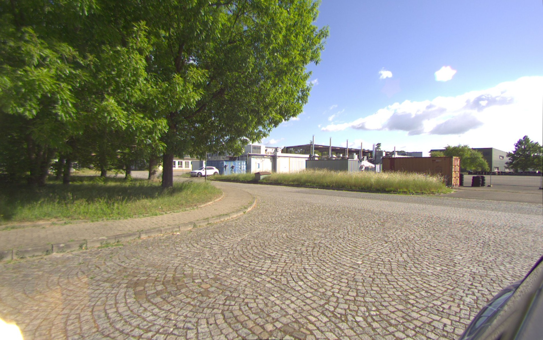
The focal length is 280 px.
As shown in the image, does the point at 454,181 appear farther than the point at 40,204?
Yes

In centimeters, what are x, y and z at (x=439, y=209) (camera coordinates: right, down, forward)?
(640, 153, 1044)

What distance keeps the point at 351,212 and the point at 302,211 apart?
1.68m

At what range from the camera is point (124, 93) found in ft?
20.1

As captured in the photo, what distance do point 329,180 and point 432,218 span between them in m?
15.3

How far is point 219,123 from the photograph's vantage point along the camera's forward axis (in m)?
11.3

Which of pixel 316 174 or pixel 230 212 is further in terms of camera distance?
pixel 316 174

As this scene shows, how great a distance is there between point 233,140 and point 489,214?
10.1 meters

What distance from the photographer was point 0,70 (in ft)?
16.4

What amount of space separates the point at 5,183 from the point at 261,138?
12.4 metres

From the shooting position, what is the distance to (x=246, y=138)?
14325 millimetres

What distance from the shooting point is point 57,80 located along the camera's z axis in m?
5.88

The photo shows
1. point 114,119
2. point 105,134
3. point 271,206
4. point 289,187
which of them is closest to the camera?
point 114,119

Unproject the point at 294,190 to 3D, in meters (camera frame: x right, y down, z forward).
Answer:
(1.77, 1.55, 18.86)

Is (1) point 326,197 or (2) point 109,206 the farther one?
(1) point 326,197

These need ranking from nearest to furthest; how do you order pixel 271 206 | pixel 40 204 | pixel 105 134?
pixel 40 204, pixel 105 134, pixel 271 206

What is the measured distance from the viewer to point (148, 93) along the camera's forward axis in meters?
6.52

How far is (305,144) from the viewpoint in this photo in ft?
230

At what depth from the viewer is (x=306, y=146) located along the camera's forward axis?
73077 mm

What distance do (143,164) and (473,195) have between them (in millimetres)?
26279

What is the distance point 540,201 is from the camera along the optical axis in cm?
1429

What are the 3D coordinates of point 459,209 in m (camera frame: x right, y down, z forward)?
(7.18, 1.55, 10.54)

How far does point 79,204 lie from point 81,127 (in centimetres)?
215
